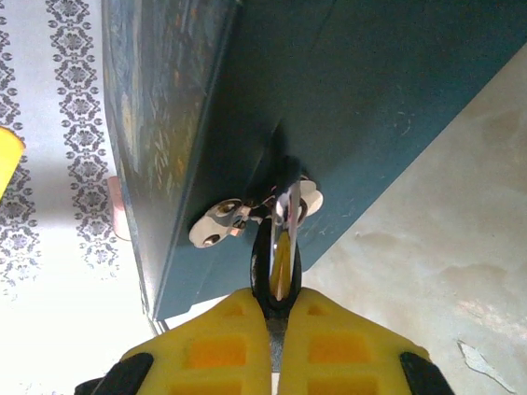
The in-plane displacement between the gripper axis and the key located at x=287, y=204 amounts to 0.00 m to the right and 0.03 m up.
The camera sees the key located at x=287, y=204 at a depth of 0.08 m.
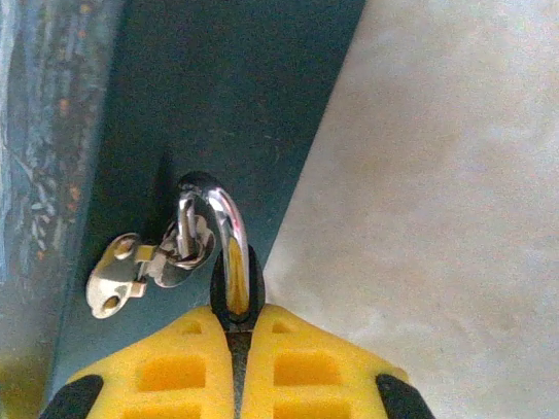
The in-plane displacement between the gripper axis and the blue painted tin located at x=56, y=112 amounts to 0.04 m to the left and 0.05 m up.
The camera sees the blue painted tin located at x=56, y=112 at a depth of 0.09 m.
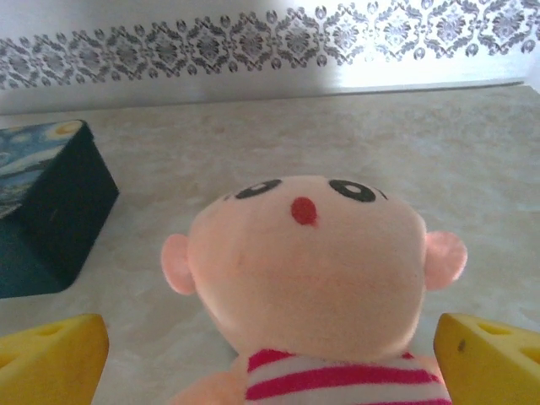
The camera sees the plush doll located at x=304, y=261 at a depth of 0.12 m.
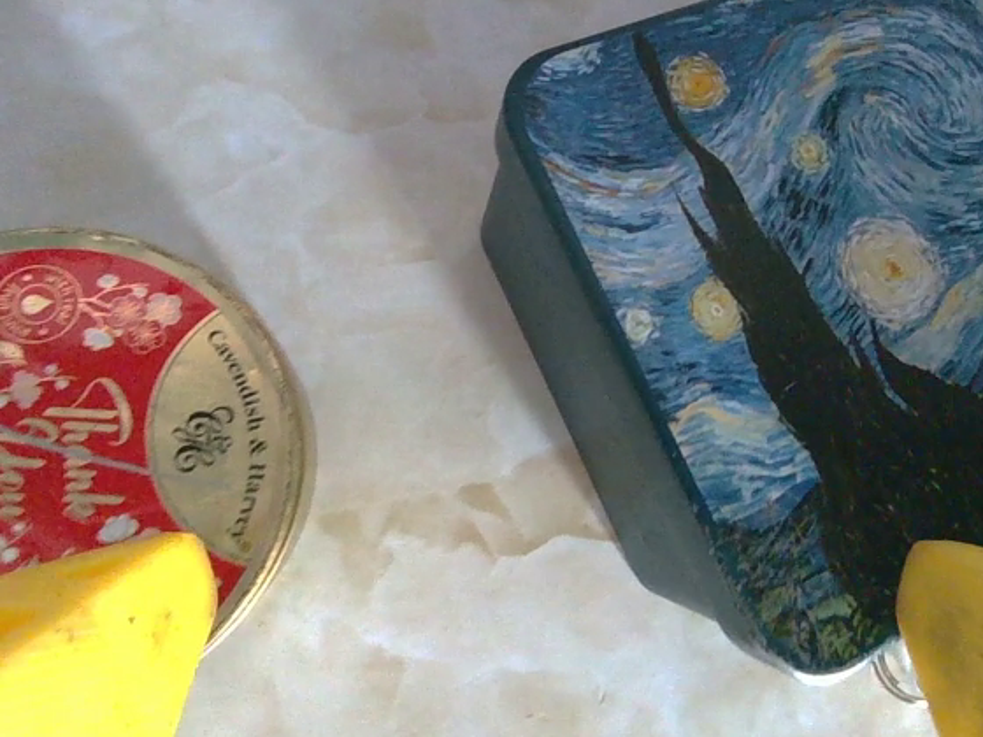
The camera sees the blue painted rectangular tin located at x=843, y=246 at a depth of 0.14 m.
